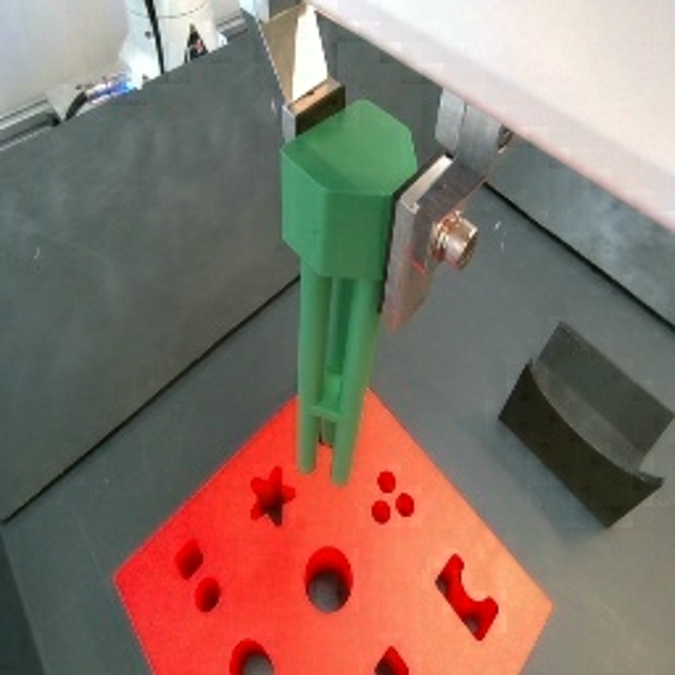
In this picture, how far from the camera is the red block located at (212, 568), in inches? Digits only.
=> 12.0
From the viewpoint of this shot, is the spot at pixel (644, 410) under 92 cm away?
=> Yes
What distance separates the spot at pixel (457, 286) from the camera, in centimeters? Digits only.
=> 51.2
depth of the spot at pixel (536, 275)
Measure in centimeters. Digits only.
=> 52.4
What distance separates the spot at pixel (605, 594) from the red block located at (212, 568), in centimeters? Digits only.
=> 32.9
